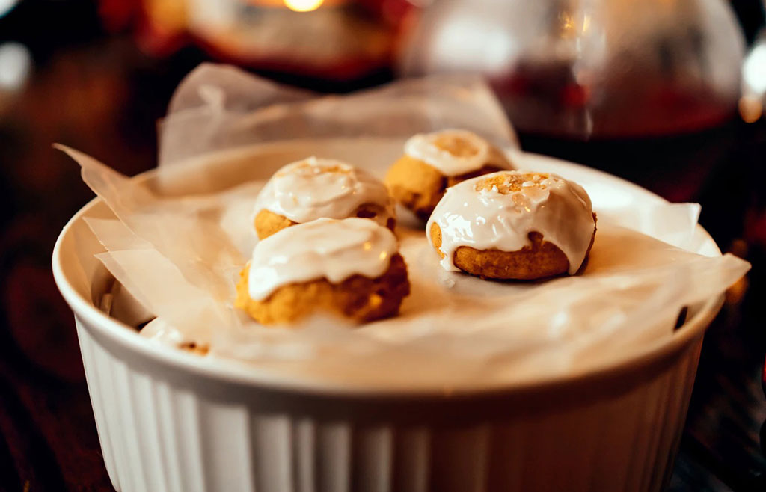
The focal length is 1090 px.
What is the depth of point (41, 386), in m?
0.487
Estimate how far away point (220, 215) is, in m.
0.527
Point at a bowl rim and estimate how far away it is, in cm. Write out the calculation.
Position in the image: (355, 389)
Opposite edges: (75, 316), (691, 343)
Apparent size = sqrt((691 - 75)^2 + (343 - 316)^2) = 617 px
True size ≈ 19.6 cm
Depth = focal length * true size / apparent size = 1090 * 19.6 / 617 = 34.6 cm
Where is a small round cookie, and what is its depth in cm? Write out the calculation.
Position in the image: (325, 272)
Opposite edges: (237, 285), (405, 265)
Apparent size = sqrt((405 - 237)^2 + (285 - 265)^2) = 169 px
True size ≈ 6.0 cm
Depth = focal length * true size / apparent size = 1090 * 6.0 / 169 = 38.7 cm
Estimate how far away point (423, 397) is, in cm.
33.2
